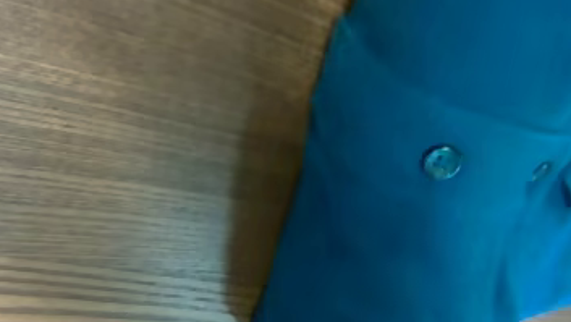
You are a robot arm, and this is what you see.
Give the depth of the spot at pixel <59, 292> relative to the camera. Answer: approx. 18.6 cm
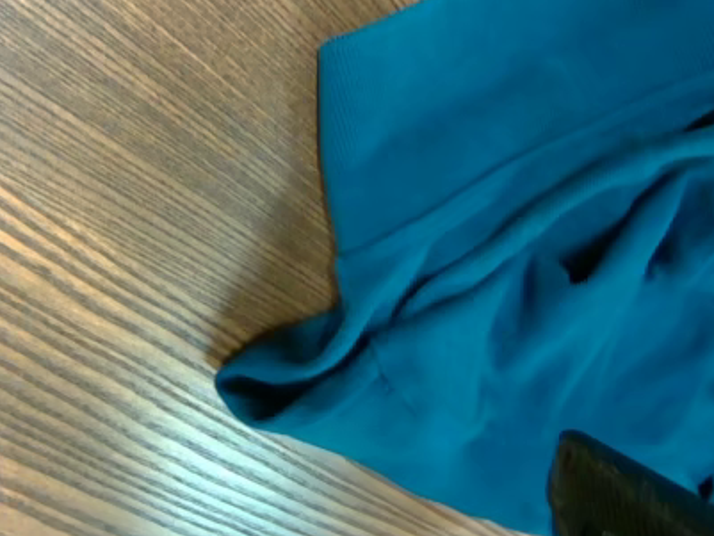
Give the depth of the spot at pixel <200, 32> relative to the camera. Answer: approx. 16.5 cm
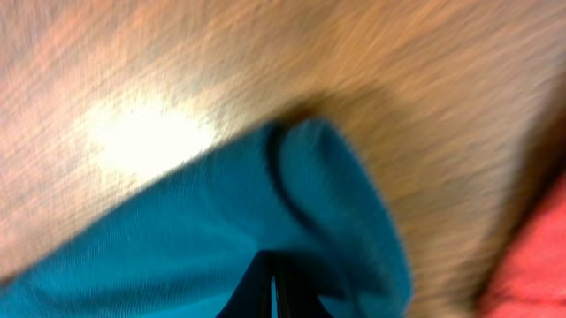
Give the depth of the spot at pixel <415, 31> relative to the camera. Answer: approx. 6.4 cm
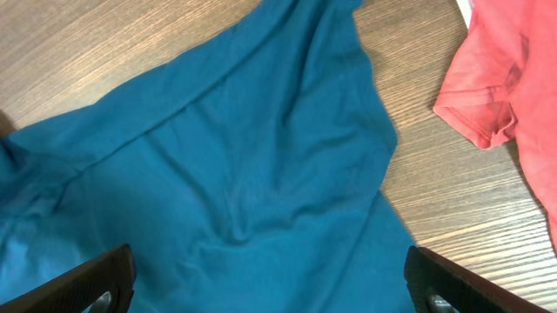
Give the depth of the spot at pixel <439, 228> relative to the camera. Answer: approx. 29.5 cm
